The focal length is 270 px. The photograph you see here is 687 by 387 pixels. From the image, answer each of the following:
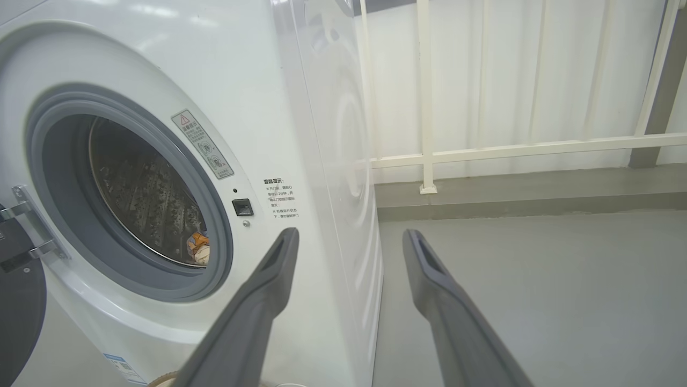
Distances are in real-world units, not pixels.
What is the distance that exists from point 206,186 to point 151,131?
3.22 inches

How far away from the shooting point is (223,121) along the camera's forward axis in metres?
0.25

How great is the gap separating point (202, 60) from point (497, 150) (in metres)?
1.10

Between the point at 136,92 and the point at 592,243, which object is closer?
the point at 136,92

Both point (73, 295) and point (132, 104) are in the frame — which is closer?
point (132, 104)

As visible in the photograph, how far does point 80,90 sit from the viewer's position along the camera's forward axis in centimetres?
28.4

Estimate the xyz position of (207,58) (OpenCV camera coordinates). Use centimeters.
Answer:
(-11.6, -13.5, 22.6)

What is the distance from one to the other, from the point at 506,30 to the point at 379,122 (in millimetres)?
539

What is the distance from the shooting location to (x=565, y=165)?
1083 millimetres

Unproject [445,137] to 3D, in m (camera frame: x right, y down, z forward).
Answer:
(0.436, -0.321, 1.104)

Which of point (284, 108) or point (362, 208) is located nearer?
point (284, 108)

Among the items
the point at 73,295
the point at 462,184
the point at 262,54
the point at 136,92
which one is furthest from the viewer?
the point at 462,184

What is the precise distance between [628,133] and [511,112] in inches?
17.16

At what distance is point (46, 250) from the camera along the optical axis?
16.23 inches

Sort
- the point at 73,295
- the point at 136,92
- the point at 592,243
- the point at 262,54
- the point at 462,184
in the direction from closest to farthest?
1. the point at 262,54
2. the point at 136,92
3. the point at 73,295
4. the point at 592,243
5. the point at 462,184

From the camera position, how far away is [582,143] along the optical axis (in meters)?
0.97

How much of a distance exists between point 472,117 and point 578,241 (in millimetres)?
577

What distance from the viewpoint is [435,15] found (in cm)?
92.3

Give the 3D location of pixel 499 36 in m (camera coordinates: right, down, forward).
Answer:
(0.558, -0.627, 0.903)

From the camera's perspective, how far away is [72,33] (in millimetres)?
247

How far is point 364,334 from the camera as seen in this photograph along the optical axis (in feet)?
1.59

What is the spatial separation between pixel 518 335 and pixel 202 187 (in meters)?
0.70

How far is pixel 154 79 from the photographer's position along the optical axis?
0.851ft
